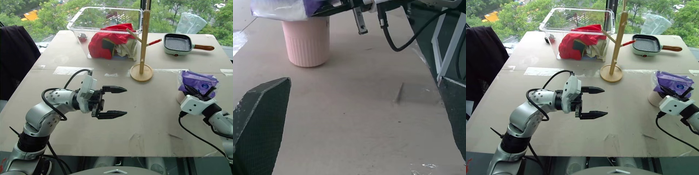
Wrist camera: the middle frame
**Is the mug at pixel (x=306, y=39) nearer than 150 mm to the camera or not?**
no

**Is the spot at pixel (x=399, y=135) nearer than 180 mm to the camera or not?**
no

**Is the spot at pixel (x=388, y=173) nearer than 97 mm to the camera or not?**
no

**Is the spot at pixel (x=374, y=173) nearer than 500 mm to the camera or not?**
yes

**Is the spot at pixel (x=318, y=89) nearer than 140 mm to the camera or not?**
no

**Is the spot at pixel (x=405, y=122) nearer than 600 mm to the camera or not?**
yes

